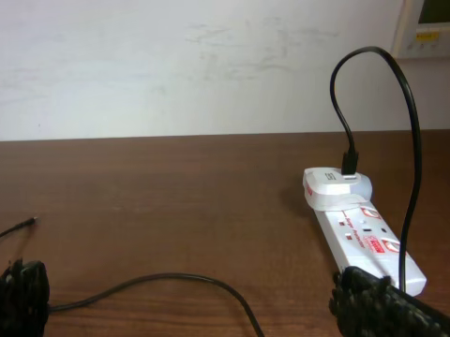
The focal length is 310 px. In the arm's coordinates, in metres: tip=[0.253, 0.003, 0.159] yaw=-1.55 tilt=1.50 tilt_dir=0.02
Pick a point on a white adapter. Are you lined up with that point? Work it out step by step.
White adapter: at (362, 240)
Where the gripper would land if lowered straight down: below the picture
Gap right in the picture: about 0.161 m
Gap up in the picture: about 0.170 m
Picture right, in the arm's axes = (cos(yaw), sin(yaw)) = (cos(-1.55), sin(-1.55)) = (0.021, -1.000)
Picture up, in the arm's axes = (-sin(yaw), cos(yaw)) = (1.000, 0.021)
Move = gap right * picture right + gap up * picture up = 0.161 * (0.021, -1.000) + 0.170 * (1.000, 0.021) = (0.173, -0.157) m
Goal = tip + move = (0.253, 0.003) + (0.173, -0.157) = (0.426, -0.154) m
Length of the move = sqrt(0.173^2 + (-0.157)^2) = 0.234 m
Lined up (within 0.02 m)? 0.234 >= 0.02, so no
